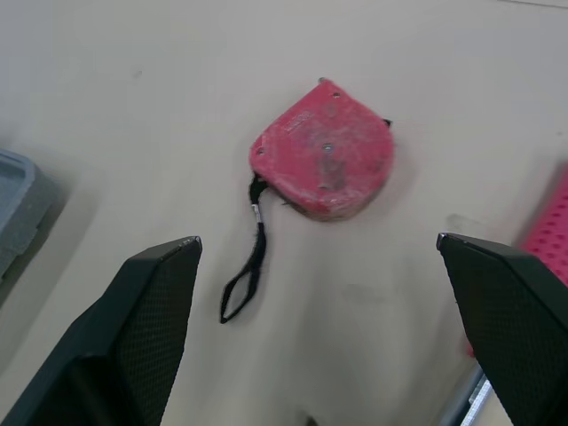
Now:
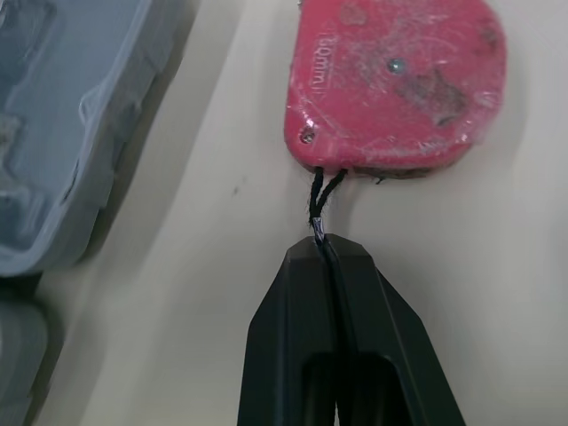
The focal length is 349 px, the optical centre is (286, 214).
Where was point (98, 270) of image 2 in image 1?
out of view
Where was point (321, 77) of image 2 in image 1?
moved
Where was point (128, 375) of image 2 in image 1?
out of view
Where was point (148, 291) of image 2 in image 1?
out of view
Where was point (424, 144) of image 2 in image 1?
moved
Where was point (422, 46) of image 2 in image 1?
moved
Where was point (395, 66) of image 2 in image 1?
moved
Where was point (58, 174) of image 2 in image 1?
out of view
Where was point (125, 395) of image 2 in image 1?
out of view
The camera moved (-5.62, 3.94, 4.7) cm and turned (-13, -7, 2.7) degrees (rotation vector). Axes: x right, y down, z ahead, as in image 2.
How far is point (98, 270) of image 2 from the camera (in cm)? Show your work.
Same point in image 1: out of view, so can't triangulate
Depth: about 11.6 cm
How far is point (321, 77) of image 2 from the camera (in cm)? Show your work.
Same point in image 1: it moved, so can't triangulate
Depth: about 9.4 cm
